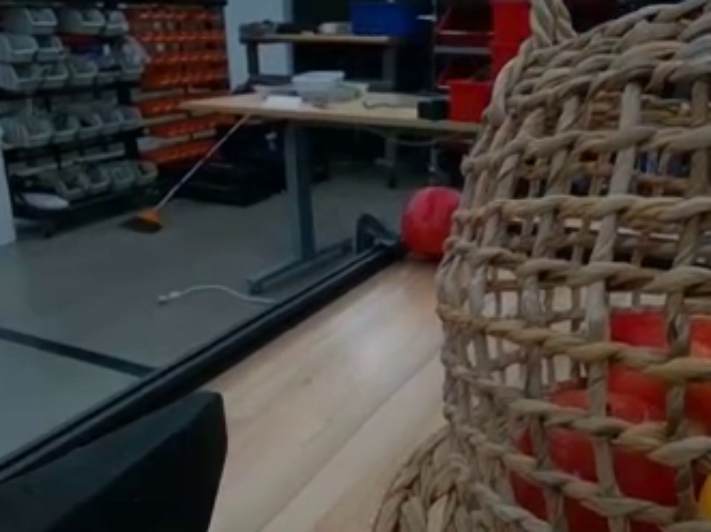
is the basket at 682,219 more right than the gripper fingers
Yep

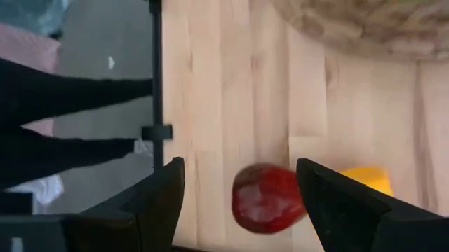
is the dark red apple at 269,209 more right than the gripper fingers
Yep

